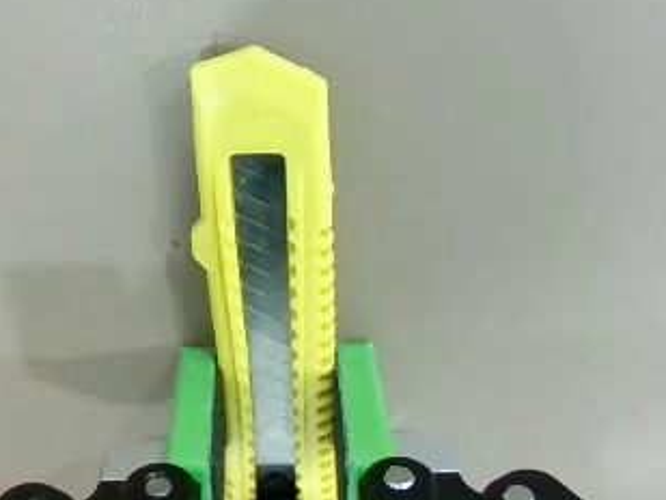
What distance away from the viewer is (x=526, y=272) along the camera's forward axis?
15.2cm

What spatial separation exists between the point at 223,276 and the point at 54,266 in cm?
3.3

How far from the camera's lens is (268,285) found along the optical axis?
0.459 feet

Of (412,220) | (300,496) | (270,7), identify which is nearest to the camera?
(270,7)

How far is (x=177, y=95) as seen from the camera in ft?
0.42

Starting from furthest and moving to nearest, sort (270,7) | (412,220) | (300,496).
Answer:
1. (300,496)
2. (412,220)
3. (270,7)

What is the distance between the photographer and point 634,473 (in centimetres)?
18.4

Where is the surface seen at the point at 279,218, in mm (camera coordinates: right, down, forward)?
(-9, -5, 133)

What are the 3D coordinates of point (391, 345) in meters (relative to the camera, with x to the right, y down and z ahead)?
(0.012, 0.019, 0.158)

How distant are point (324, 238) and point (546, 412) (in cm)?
7.2

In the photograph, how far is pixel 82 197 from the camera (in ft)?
0.45

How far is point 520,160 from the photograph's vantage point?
5.52 inches

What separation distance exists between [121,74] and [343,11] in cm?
3.9

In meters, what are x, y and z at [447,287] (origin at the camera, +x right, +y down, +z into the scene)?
(0.022, 0.008, 0.152)

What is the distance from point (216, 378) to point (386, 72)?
0.07m

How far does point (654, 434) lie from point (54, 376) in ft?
0.46

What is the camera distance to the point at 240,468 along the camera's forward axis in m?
0.16

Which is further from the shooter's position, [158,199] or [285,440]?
[285,440]

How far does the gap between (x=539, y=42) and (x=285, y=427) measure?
0.293 ft

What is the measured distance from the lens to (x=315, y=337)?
5.75 inches

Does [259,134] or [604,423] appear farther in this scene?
[604,423]

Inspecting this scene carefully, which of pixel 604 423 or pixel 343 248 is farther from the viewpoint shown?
pixel 604 423

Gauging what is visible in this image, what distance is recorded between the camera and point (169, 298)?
0.15 m
